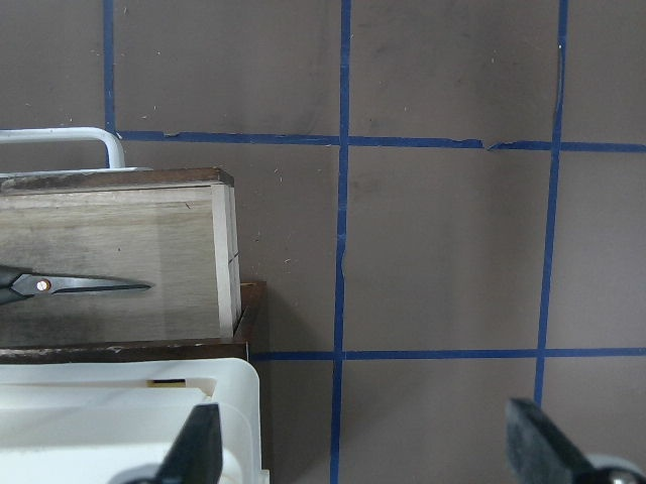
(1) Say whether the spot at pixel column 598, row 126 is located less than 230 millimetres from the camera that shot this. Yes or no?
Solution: no
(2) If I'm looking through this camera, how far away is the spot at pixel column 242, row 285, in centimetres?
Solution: Looks like 50.6 centimetres.
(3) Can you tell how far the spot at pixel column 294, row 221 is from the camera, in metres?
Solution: That's 0.511 metres.
